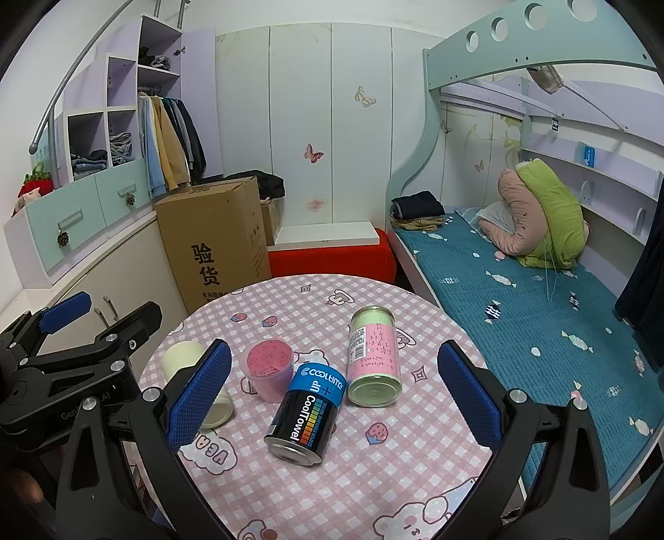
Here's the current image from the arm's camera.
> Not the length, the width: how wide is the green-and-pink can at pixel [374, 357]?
6 cm
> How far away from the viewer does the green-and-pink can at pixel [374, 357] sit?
29 cm
